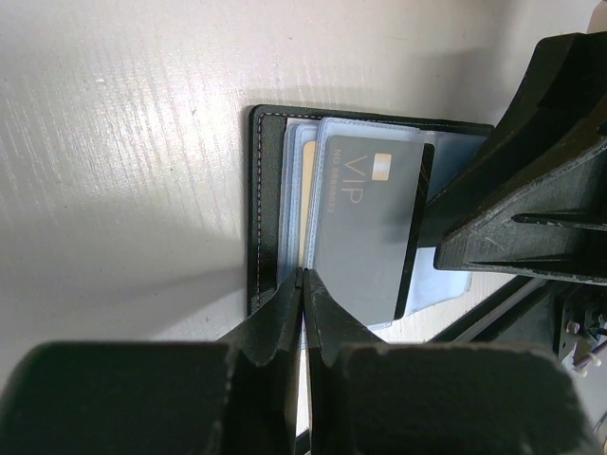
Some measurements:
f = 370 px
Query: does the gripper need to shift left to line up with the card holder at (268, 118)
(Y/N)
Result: Y
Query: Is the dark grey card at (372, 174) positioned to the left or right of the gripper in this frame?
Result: Right
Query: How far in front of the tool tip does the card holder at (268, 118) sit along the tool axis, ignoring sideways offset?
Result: About 31 mm
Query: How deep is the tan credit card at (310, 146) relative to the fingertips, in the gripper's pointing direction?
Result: About 28 mm
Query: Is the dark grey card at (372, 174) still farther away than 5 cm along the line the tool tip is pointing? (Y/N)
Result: N
